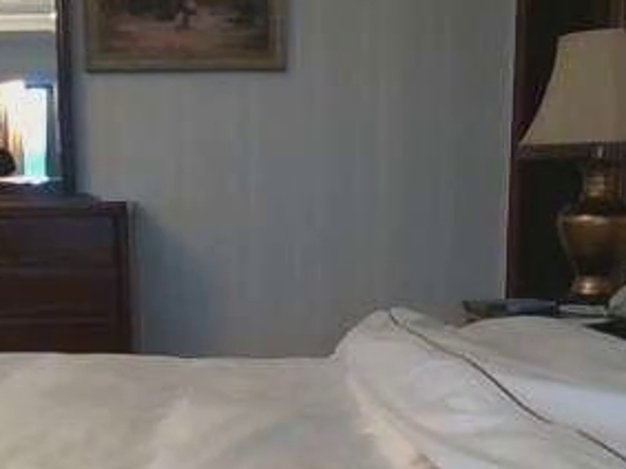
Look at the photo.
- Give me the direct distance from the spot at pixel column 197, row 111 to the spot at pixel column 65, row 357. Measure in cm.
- 211.7 cm
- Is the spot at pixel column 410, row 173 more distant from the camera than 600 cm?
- no
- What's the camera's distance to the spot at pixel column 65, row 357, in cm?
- 156.0 cm
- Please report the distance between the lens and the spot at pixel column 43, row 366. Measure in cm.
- 146.7 cm
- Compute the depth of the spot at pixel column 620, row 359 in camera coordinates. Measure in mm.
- 1244 mm
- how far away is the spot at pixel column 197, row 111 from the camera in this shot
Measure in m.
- 3.552 m
